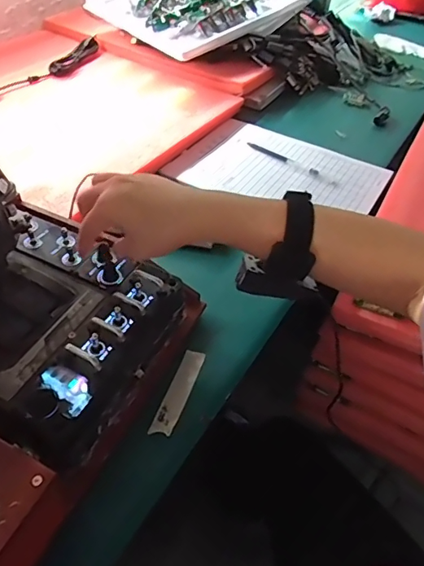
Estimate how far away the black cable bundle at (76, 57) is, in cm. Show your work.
Opposite edges: (49, 75), (97, 41)
Actual span across the line of sight: about 11.0 cm
Apparent span = sqrt((97 - 49)^2 + (75 - 41)^2) = 59 px
Focal length: about 480 px
Depth = focal length * actual span / apparent span = 480 * 11.0 / 59 = 89.5 cm
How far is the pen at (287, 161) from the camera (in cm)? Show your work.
Opposite edges: (247, 142), (337, 184)
Actual span across the line of sight: about 15.4 cm
Apparent span = sqrt((337 - 247)^2 + (184 - 142)^2) = 99 px
Depth = focal length * actual span / apparent span = 480 * 15.4 / 99 = 74.7 cm
